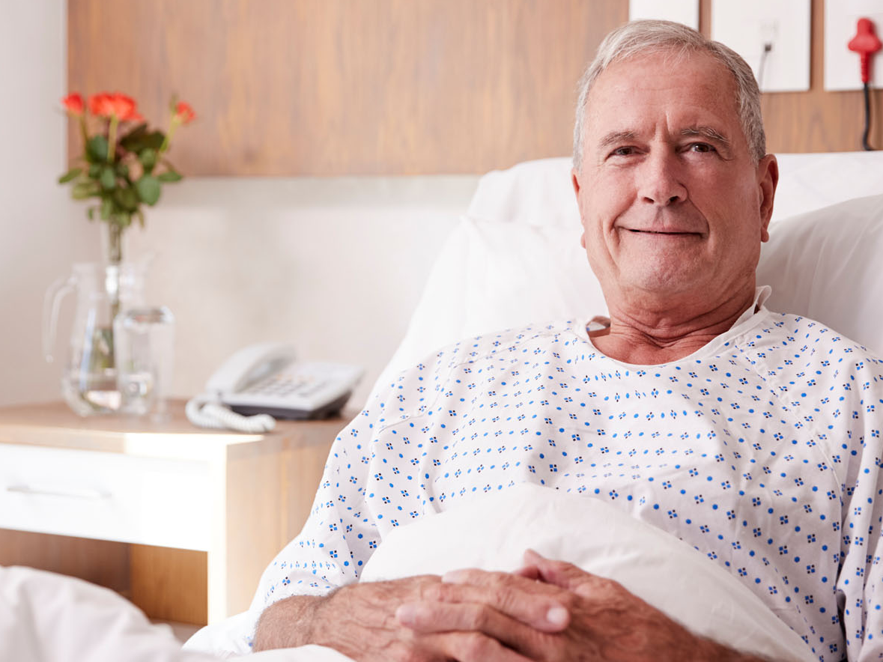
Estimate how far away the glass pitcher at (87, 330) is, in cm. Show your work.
Edges: (94, 263), (89, 415)
Real size across the view: about 27.1 cm
Apparent size = sqrt((94 - 89)^2 + (415 - 263)^2) = 152 px
Focal length: about 1020 px
Distance from the camera = focal length * real size / apparent size = 1020 * 27.1 / 152 = 181.9 cm
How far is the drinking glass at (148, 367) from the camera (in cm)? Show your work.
Edges: (142, 306), (142, 415)
Real size across the view: about 19.3 cm
Apparent size = 415 - 306 = 109 px
Distance from the camera = focal length * real size / apparent size = 1020 * 19.3 / 109 = 180.6 cm
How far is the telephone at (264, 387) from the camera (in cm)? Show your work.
Edges: (187, 403), (347, 402)
Real size across the view: about 26.9 cm
Apparent size = sqrt((347 - 187)^2 + (403 - 402)^2) = 160 px
Distance from the camera = focal length * real size / apparent size = 1020 * 26.9 / 160 = 171.5 cm
